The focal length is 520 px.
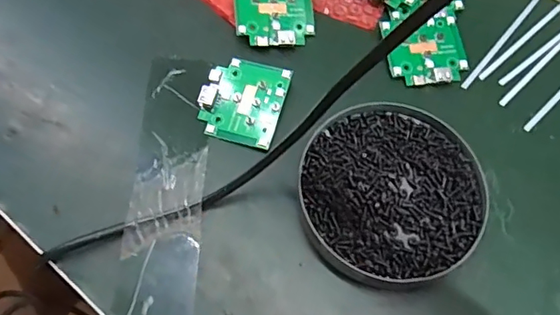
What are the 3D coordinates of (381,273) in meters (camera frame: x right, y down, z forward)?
(0.057, 0.065, 0.295)

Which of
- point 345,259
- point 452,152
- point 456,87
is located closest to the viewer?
point 345,259

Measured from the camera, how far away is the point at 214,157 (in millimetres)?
338

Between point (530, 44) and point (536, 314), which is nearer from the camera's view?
point (536, 314)

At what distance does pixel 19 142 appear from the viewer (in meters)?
0.345

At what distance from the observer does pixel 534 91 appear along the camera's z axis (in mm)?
373

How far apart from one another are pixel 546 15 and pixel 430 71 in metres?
0.125

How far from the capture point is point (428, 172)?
0.324 m

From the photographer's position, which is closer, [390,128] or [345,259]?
[345,259]

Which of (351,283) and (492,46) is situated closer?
(351,283)

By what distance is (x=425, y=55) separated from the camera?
0.374 metres

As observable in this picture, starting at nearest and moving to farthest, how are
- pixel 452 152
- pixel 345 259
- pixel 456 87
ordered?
pixel 345 259, pixel 452 152, pixel 456 87

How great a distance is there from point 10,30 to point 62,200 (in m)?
0.148

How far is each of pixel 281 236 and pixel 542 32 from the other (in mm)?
264

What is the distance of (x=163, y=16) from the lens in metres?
0.385

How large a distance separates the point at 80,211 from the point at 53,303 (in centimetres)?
22.7

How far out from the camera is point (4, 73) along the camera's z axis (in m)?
0.369

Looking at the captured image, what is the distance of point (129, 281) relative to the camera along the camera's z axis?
0.304m

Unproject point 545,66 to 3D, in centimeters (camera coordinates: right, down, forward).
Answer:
(20.1, -6.9, 38.3)

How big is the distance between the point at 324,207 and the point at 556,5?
0.272 m

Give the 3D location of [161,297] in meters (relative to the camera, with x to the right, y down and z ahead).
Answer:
(-0.067, 0.078, 0.301)

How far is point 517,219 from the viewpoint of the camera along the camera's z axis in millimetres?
332

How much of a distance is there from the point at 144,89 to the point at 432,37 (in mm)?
213
